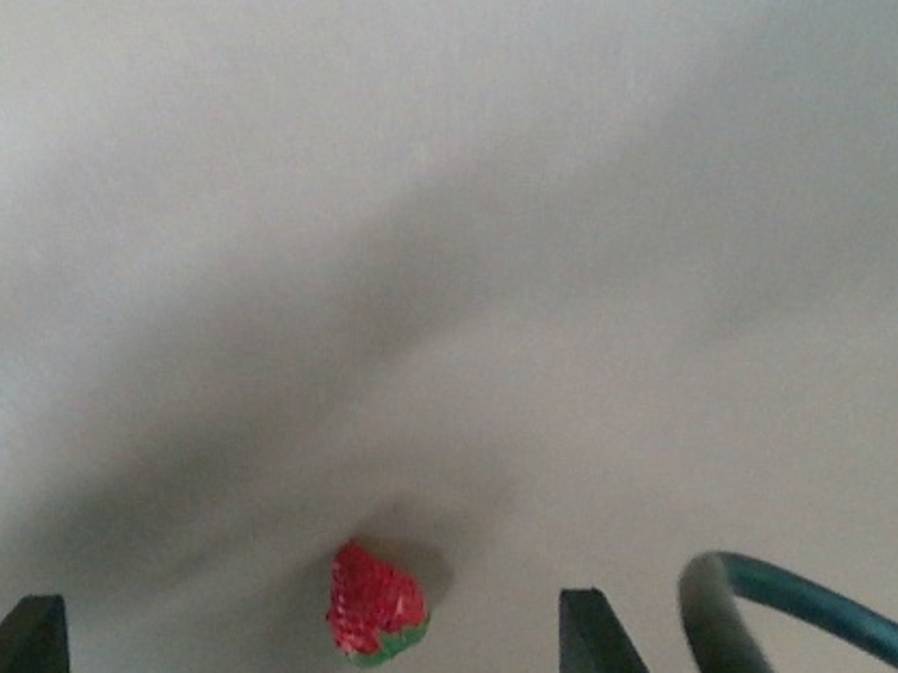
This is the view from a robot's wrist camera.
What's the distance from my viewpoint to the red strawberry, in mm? 261 mm
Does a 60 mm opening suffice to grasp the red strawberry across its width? yep
